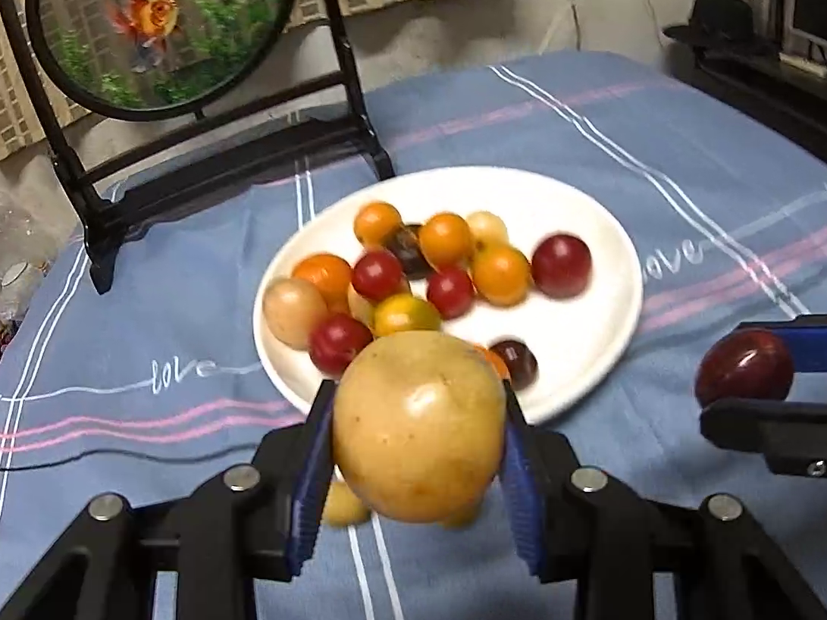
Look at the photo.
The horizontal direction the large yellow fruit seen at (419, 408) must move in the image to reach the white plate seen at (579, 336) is right.
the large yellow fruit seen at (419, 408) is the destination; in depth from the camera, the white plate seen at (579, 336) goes closer
